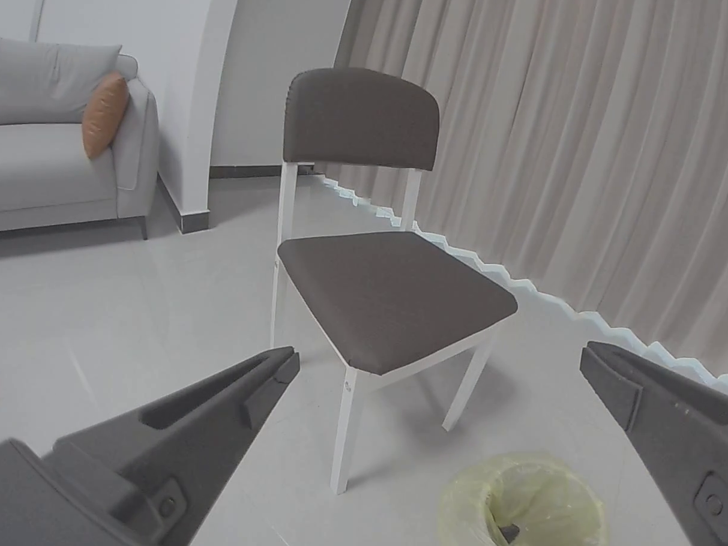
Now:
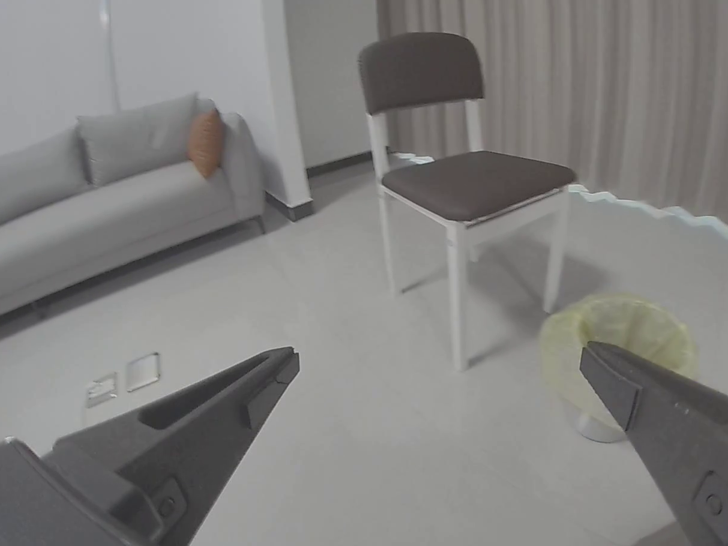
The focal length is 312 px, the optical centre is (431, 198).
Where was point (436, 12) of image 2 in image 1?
[404, 46]
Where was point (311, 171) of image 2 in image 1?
[219, 173]
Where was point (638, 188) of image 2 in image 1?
[562, 285]
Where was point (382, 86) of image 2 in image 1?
[310, 124]
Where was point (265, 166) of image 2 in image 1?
[167, 156]
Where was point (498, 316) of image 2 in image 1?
[389, 425]
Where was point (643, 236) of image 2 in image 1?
[558, 341]
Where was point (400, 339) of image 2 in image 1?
[268, 435]
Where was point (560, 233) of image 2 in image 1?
[482, 357]
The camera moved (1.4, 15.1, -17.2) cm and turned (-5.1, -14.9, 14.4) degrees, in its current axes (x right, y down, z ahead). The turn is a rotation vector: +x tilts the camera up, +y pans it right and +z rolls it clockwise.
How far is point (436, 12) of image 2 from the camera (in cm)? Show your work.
Same point in image 1: (404, 46)
Lens distortion: too large to triangulate
Depth by eye: about 205.6 cm
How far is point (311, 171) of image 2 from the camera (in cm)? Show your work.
Same point in image 1: (219, 173)
Lens distortion: too large to triangulate
Depth by eye: about 241.6 cm
